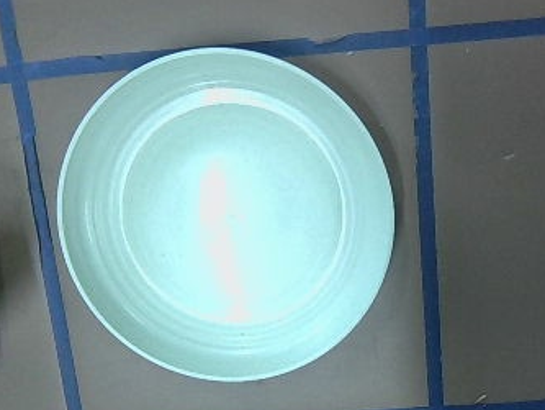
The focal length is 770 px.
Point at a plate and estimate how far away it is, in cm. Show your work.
Location: (226, 214)
Endpoints: (72, 138), (377, 291)
Size in the image = sqrt((377 - 72)**2 + (291 - 138)**2) = 341 px
Physical size ~ 19.6 cm
Distance = focal length * physical size / size in the image = 770 * 19.6 / 341 = 44.3 cm
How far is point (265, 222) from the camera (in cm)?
46.3
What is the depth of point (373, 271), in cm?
45.6
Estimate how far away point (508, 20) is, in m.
0.438
